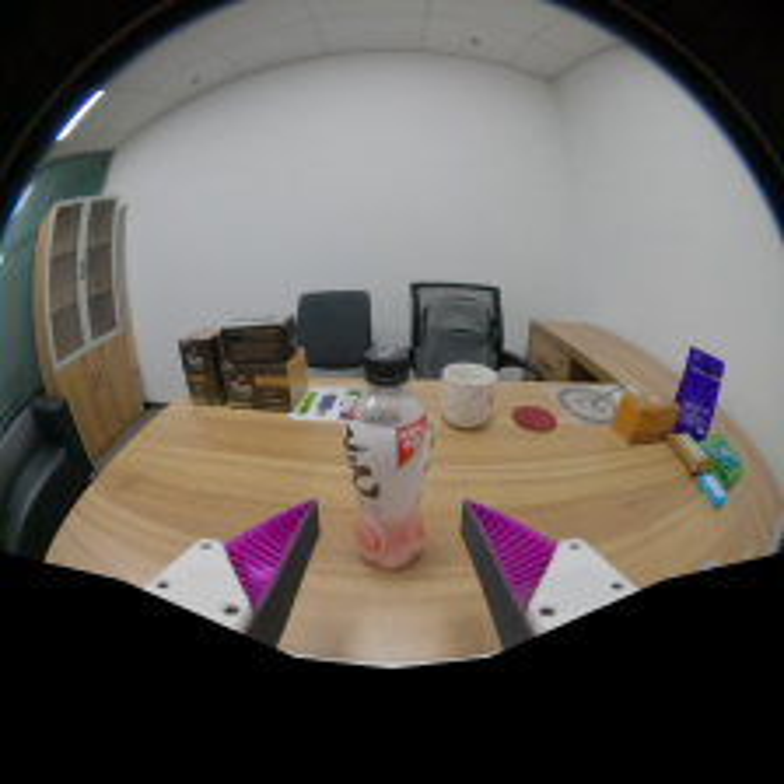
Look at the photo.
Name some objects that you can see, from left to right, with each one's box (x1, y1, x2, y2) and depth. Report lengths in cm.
dark brown box: [178, 329, 228, 406]; 51.1 cm
dark brown box: [220, 350, 308, 413]; 52.9 cm
dark brown box: [220, 315, 294, 364]; 49.2 cm
colorful paper sheet: [290, 388, 360, 424]; 58.1 cm
black office chair: [298, 290, 371, 374]; 146.8 cm
plastic drink bottle: [343, 346, 434, 567]; 19.6 cm
black office chair: [410, 284, 542, 382]; 121.9 cm
white mug: [441, 364, 497, 427]; 45.8 cm
red round coaster: [511, 406, 556, 430]; 52.5 cm
wooden cabinet: [525, 322, 616, 382]; 118.1 cm
orange box: [612, 392, 679, 444]; 40.0 cm

